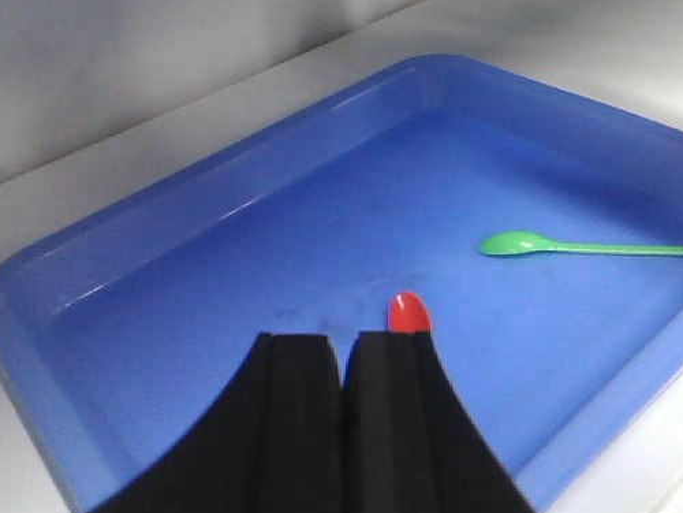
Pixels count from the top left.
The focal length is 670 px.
Input: Work out how far the spot at pixel x=53, y=352 is from the camera's viewpoint. Measure in cm. Round it. Say it as you would aloud.
Output: thirty-one centimetres
Input: Work out how far the spot at pixel x=670, y=45 is from the camera's viewpoint. Measure in cm. Round it. Say it as you would aloud.
Output: forty-nine centimetres
Input: Work out how far the spot at pixel x=600, y=121 is from the camera's viewpoint. Measure in cm. Round it. Say it as you would aloud.
Output: thirty-seven centimetres
Input: Work out how far the spot at pixel x=410, y=322 is from the camera's viewpoint. Measure in cm. Round it. Say it as you would aloud.
Output: thirty centimetres
Input: Work out how far the spot at pixel x=62, y=354 is from the camera's viewpoint. Measure in cm. Round it. Say it as you would aloud.
Output: thirty-two centimetres
Input: Work out how far the spot at pixel x=503, y=379 is from the camera's viewpoint. Measure in cm. Round it. Say it as you would aloud.
Output: twenty-eight centimetres
